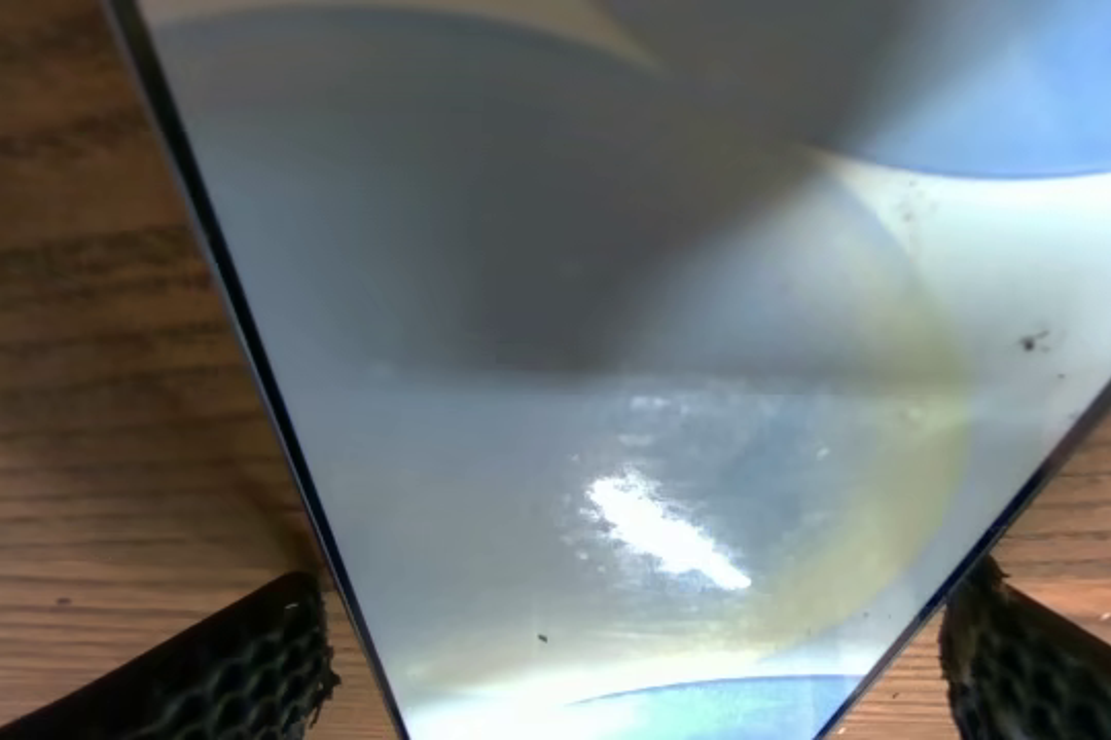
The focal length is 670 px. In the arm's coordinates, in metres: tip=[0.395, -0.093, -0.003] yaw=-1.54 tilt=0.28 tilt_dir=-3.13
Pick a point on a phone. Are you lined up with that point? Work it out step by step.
Phone: at (710, 278)
Spot straight below the gripper: (607, 607)
Gap right in the image: about 0.008 m
Gap up in the image: about 0.059 m
Image right, in the arm's axes = (cos(yaw), sin(yaw)) = (cos(-1.54), sin(-1.54)) = (0.031, -1.000)
Image up, in the arm's axes = (-sin(yaw), cos(yaw)) = (1.000, 0.031)
Move = gap right * image right + gap up * image up = 0.008 * (0.031, -1.000) + 0.059 * (1.000, 0.031) = (0.059, -0.006) m
Target = tip + move = (0.395, -0.093) + (0.059, -0.006) = (0.454, -0.099) m
Length of the move = sqrt(0.059^2 + (-0.006)^2) = 0.059 m
Lined up (within 0.02 m)? 0.059 >= 0.02, so no
